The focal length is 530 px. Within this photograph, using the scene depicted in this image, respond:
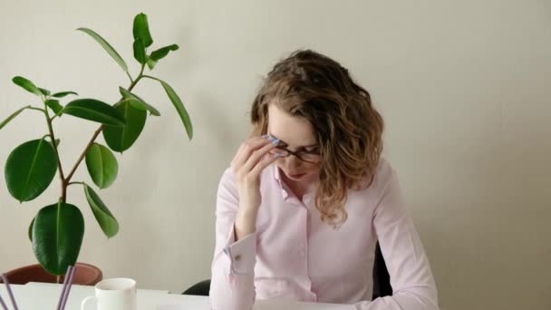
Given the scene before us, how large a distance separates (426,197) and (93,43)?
131 centimetres

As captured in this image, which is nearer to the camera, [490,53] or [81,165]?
[490,53]

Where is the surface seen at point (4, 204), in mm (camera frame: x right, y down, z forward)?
(-1076, 196, 2111)

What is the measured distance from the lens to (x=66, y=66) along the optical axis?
1964 millimetres

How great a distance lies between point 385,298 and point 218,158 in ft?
3.03

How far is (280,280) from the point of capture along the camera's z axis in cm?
138

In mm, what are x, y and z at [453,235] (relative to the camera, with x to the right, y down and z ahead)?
(611, 275, 1827)

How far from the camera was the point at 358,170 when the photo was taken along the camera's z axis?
49.8 inches

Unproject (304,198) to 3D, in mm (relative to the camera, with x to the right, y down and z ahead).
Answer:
(73, 110, 1356)

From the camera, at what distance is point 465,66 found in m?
1.72

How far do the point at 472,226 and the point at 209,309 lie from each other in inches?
40.3

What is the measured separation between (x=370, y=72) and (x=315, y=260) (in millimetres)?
717

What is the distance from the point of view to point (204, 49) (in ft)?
6.11

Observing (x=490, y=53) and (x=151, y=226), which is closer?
(x=490, y=53)

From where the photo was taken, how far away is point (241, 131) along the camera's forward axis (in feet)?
6.22

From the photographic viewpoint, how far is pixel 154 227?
6.63 ft

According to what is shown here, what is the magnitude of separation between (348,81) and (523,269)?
105cm

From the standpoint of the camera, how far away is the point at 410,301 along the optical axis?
118cm

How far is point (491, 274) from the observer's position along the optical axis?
1.83 meters

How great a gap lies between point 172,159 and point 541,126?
1.26 meters
